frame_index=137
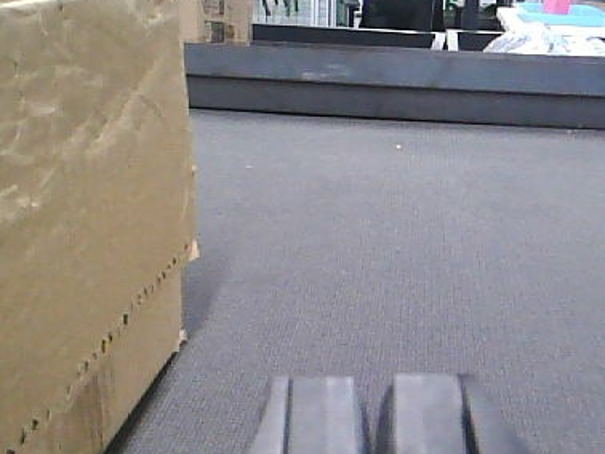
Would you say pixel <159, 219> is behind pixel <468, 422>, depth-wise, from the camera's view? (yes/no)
Yes.
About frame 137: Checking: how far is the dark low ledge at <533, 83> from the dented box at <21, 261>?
854 millimeters.
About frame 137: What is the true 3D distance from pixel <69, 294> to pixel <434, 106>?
832 millimeters.
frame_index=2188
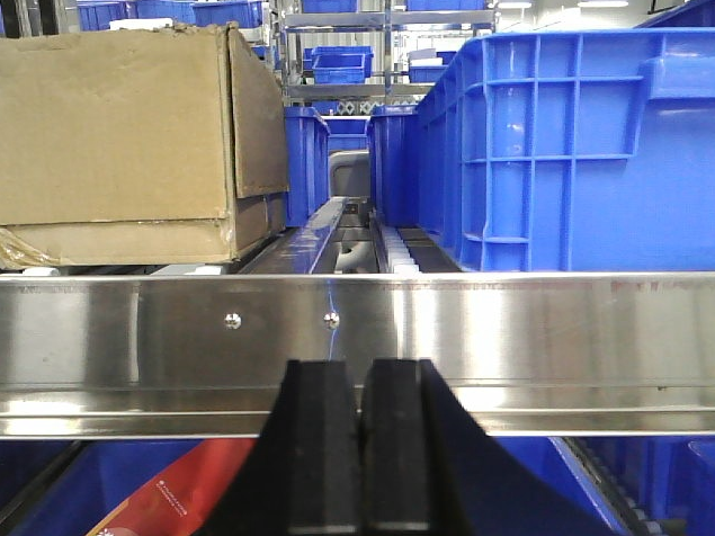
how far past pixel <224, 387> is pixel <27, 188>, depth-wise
129 millimeters.
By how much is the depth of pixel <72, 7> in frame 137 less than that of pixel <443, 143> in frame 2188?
278 millimeters.
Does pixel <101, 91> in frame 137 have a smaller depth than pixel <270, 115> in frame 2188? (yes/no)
Yes.
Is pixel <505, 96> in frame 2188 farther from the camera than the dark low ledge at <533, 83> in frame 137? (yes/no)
No.
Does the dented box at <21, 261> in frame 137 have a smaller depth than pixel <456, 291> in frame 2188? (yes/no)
Yes.
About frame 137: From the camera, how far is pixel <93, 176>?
314 millimeters.
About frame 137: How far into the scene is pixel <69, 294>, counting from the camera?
274 millimeters.
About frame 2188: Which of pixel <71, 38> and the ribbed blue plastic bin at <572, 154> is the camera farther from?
Pixel <71, 38>.
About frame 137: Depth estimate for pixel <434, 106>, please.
1044 millimeters.
